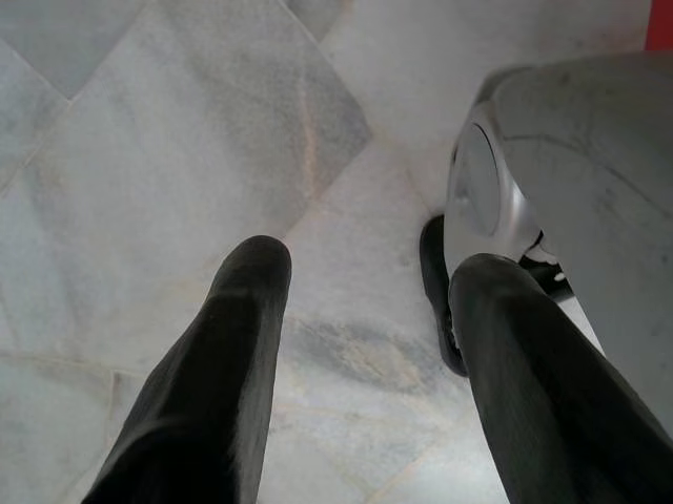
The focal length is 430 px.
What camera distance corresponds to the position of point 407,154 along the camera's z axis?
530 mm

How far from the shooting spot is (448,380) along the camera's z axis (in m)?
0.55

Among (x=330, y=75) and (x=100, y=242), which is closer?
(x=330, y=75)

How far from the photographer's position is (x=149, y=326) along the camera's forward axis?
1.946 feet

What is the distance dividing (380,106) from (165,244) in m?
0.33

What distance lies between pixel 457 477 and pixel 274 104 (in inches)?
21.33

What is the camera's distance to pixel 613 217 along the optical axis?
0.12 meters

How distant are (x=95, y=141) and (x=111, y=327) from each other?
256 mm

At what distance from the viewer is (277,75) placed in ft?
1.76

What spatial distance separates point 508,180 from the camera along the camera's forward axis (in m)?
0.20

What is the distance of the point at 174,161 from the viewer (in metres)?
0.56

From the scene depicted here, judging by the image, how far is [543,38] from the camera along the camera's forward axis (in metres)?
0.50

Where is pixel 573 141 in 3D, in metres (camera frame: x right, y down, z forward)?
(0.074, -0.035, 0.133)

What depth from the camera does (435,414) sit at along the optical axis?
1.839ft

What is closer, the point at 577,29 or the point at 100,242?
the point at 577,29

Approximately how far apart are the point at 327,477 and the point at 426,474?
0.13 meters

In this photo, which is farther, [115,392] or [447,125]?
[115,392]

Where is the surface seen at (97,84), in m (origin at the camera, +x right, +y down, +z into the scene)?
(-0.315, -0.222, 0.561)

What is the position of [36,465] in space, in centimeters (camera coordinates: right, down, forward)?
(-44.4, 31.5, 63.3)

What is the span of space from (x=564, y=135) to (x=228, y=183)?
1.561 ft

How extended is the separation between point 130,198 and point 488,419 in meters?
0.59
